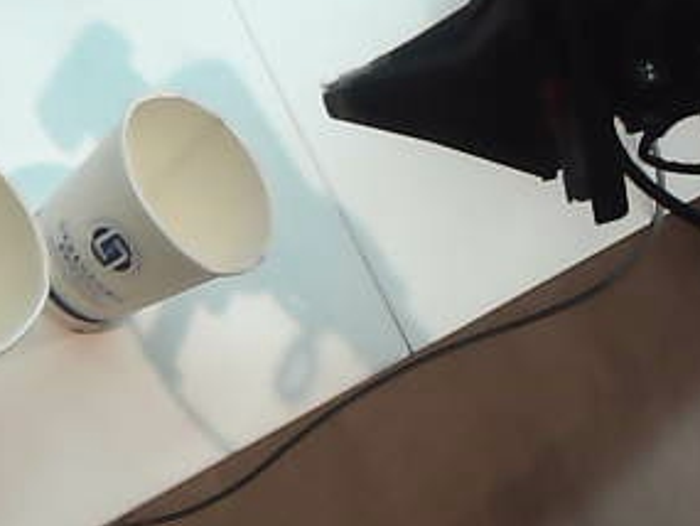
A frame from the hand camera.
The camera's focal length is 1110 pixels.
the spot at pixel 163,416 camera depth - 0.46 m
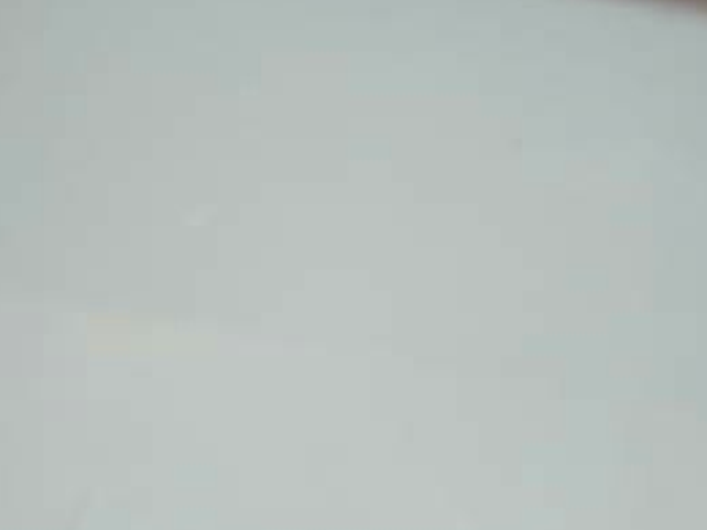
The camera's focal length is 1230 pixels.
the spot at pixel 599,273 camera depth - 0.44 m
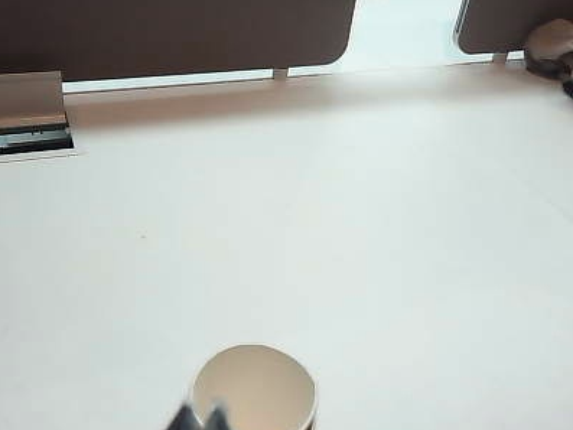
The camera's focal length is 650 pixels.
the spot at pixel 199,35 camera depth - 0.86 m
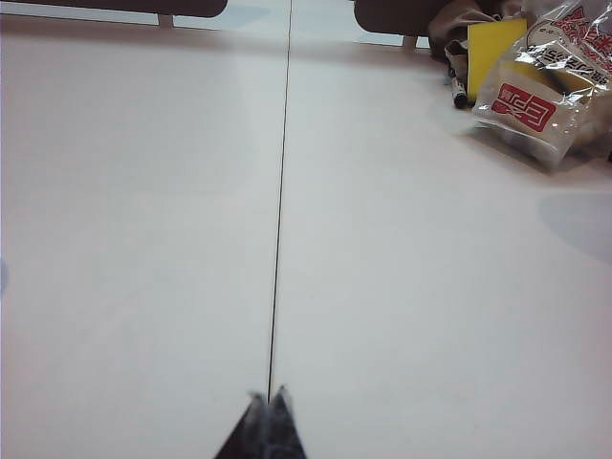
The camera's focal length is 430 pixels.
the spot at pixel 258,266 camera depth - 0.29 m
